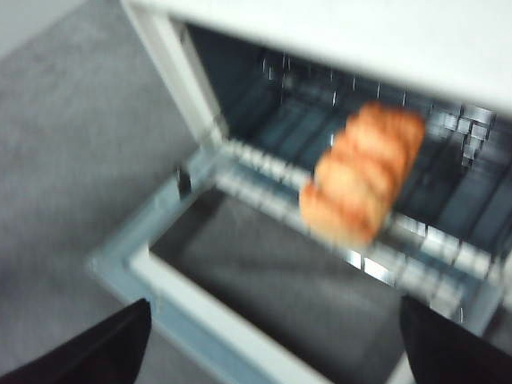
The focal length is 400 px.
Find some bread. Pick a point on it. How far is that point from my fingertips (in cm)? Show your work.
Where the fingertips would meet: pixel (278, 310), depth ≈ 12.3 cm
Bread: pixel (362, 174), depth ≈ 26.3 cm
Ahead = object depth − fingertip depth = 26.3 − 12.3 = 14.0 cm
Right of the fingertips ≈ 5.6 cm
Down from the fingertips ≈ -5.5 cm
Straight-line distance = √(ahead² + right² + down²) = √(14.0² + 5.6² + (-5.5)²) = 16.1 cm
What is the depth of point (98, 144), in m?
0.484
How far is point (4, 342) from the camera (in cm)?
36.8
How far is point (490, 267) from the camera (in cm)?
26.4
